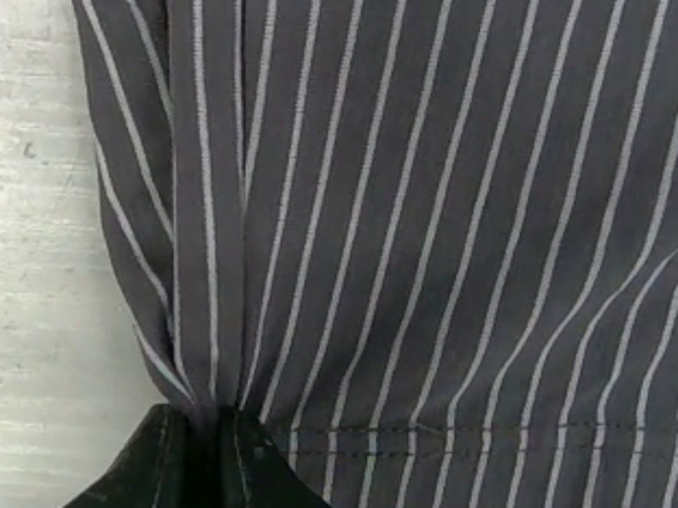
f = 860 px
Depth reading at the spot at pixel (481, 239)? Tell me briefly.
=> Roughly 14.1 centimeters.
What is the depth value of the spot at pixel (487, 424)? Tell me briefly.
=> The camera is 15.1 centimeters from the spot at pixel (487, 424).
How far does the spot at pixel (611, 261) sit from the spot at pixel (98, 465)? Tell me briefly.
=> approx 9.5 centimeters
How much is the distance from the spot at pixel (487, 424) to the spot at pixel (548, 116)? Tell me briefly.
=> It comes to 5.2 centimeters.
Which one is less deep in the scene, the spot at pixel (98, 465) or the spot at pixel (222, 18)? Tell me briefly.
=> That would be the spot at pixel (222, 18).
